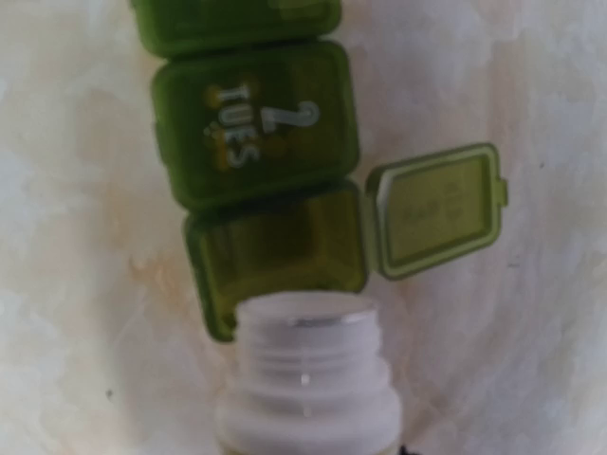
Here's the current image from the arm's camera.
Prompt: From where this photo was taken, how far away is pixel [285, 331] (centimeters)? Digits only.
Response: 7

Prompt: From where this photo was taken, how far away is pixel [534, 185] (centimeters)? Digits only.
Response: 16

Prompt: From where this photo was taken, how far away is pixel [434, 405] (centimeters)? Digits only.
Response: 17

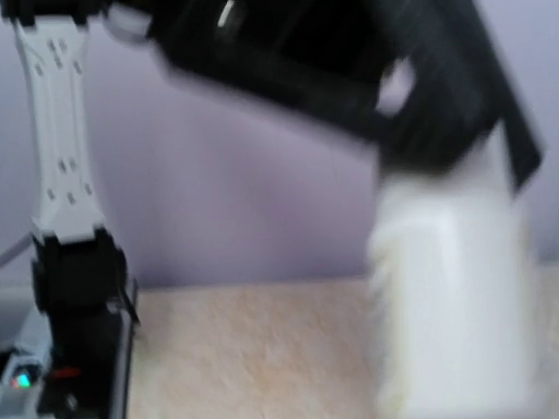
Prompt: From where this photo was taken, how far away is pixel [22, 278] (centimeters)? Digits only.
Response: 74

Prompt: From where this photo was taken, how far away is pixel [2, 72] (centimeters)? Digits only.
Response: 65

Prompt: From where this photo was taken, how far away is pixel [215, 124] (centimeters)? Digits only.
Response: 73

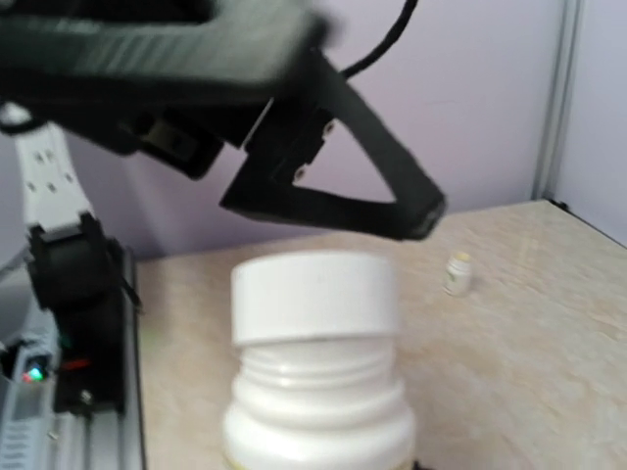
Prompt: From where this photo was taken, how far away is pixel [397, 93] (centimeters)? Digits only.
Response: 74

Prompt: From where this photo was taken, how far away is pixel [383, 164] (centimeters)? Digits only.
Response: 16

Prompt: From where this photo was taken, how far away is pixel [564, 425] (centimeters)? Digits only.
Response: 41

